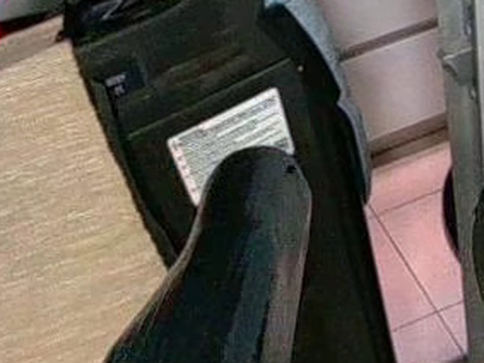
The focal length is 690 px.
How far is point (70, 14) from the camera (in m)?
0.309
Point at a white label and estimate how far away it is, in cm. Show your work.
Pixel: (255, 122)
Endpoints: (178, 172), (286, 120)
Size in the image = sqrt((286 - 178)^2 + (172 - 120)^2) = 120 px
Actual size ≈ 6.1 cm
Depth = focal length * actual size / size in the image = 690 * 6.1 / 120 = 35.1 cm
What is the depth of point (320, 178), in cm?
39.3
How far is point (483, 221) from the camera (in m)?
0.103
